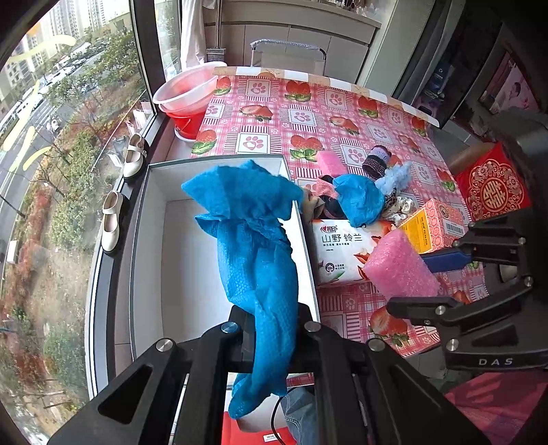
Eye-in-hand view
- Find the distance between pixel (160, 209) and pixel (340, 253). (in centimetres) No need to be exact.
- That's roughly 29 centimetres.
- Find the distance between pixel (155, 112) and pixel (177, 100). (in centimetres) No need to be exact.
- That's roughly 41 centimetres.
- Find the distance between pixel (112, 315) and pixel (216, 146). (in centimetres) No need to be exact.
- That's roughly 69 centimetres.
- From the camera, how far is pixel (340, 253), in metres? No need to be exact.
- Close to 0.27 metres.
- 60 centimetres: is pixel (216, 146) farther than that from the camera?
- no
